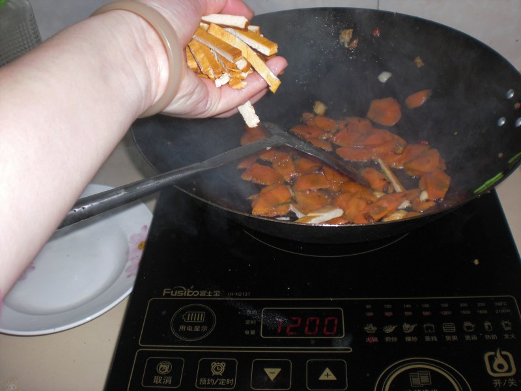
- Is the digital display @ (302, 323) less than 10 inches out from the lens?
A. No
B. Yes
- A. No
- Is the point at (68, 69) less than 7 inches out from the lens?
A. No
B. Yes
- A. No
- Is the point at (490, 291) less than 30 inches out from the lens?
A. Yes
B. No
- A. Yes
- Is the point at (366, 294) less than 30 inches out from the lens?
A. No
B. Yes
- B. Yes
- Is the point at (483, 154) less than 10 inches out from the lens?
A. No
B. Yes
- A. No
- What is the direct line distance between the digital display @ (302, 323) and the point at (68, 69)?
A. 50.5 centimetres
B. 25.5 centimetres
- B. 25.5 centimetres
